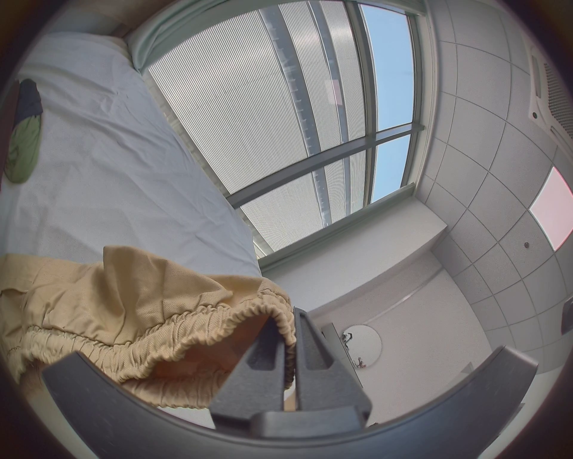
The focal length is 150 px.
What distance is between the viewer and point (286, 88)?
0.903 m

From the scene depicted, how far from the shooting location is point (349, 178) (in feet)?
5.521

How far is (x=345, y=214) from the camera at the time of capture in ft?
6.936

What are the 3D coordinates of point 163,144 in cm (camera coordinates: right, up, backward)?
(-62.3, 43.3, -59.0)

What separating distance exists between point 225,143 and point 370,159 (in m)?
1.533

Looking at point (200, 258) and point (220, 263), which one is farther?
point (220, 263)

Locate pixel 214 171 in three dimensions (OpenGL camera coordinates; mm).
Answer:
(-614, 504, -1209)

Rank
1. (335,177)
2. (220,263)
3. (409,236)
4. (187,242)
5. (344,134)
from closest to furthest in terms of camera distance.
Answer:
(187,242), (220,263), (344,134), (335,177), (409,236)

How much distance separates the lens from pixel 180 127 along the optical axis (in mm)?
837

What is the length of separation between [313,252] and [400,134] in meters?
1.864

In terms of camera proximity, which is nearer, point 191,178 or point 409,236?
point 191,178

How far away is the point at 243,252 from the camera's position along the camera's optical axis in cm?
111.6

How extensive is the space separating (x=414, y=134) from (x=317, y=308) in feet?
8.609

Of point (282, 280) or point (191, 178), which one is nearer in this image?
point (191, 178)

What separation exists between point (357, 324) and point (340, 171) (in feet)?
6.872

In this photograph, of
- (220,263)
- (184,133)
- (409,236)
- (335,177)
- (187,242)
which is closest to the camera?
(187,242)

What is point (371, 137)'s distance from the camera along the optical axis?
4.559 feet

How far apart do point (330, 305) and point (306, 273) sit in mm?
529

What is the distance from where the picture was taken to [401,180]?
2099mm

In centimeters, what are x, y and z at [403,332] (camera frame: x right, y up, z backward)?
(171.4, -148.8, -163.5)

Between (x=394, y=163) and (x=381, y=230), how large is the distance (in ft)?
3.202

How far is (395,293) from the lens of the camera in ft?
6.451

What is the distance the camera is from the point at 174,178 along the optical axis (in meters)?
0.614
